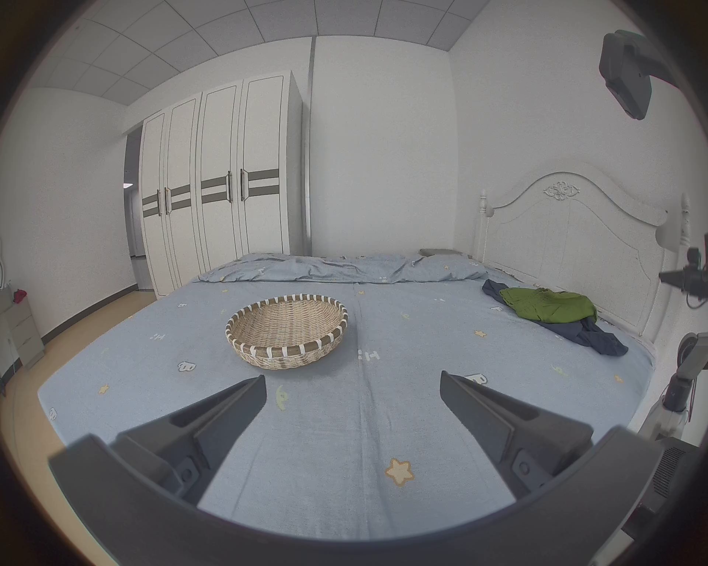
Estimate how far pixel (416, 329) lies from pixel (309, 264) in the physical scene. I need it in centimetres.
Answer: 64.4 centimetres
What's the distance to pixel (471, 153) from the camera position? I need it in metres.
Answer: 1.391 metres
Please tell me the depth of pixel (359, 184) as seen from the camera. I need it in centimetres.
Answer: 172.1 centimetres
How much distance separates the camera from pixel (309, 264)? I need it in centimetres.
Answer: 96.1 centimetres
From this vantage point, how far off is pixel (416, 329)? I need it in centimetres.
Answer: 50.3 centimetres
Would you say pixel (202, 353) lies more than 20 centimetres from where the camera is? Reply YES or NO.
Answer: YES
